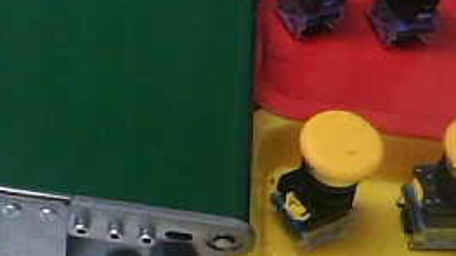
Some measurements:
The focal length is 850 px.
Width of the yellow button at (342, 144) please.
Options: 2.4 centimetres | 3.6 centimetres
3.6 centimetres

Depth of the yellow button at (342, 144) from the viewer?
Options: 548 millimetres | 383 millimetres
383 millimetres

